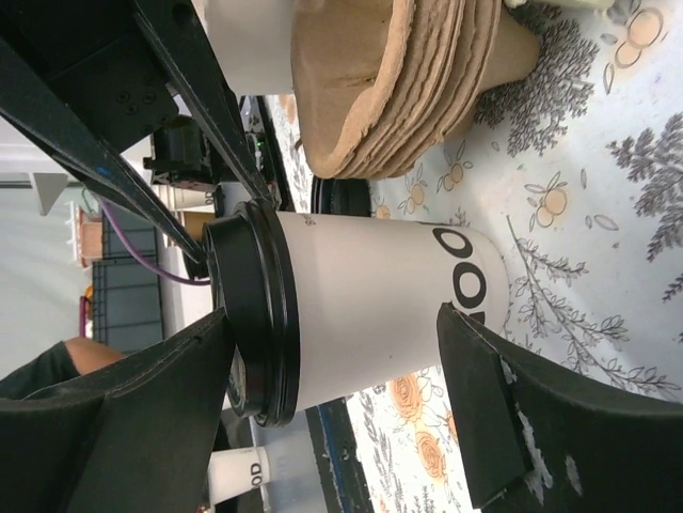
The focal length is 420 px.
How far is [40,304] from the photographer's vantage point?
2389 millimetres

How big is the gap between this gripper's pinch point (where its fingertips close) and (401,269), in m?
0.03

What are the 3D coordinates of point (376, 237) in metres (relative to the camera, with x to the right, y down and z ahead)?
(0.013, -0.009, 0.160)

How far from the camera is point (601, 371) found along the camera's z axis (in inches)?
5.85

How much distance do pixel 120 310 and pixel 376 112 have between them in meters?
2.51

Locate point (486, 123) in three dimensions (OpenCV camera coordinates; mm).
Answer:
(66, -63, 191)

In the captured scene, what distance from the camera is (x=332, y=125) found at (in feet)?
0.62

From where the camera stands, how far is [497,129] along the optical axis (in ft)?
0.60

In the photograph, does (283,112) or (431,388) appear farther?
(283,112)

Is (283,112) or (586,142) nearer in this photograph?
(586,142)

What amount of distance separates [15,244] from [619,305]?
10.241ft

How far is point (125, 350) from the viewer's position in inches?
87.17

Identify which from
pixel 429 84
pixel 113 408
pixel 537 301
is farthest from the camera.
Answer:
pixel 537 301

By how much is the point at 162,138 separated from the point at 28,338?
245.1 centimetres

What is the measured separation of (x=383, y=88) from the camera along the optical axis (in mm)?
125

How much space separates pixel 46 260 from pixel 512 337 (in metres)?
2.97

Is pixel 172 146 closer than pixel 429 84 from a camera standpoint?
No

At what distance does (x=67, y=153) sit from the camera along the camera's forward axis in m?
0.15

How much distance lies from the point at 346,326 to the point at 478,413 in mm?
50

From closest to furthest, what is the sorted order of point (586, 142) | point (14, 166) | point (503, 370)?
point (503, 370)
point (586, 142)
point (14, 166)

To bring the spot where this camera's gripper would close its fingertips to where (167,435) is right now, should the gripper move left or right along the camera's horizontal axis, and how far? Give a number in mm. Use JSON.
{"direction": "left", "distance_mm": 37}

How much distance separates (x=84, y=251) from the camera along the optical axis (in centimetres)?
240.6

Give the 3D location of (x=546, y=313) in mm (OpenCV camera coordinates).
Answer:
(83, 21, 168)

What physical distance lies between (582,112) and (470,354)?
99 millimetres

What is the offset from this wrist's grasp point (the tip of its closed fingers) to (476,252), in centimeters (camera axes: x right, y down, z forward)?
(6.0, -2.3, 3.2)

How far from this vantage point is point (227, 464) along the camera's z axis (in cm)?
70.2

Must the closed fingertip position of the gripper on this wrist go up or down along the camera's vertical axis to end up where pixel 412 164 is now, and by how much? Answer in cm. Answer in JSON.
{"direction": "up", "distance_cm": 5.8}
